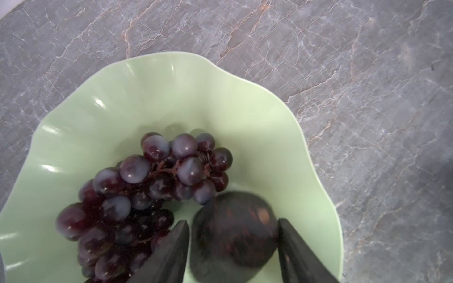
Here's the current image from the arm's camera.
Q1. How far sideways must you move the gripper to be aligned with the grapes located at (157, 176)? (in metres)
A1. Left by 0.052 m

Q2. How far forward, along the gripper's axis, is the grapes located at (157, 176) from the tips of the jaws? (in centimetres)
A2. About 3.4 cm

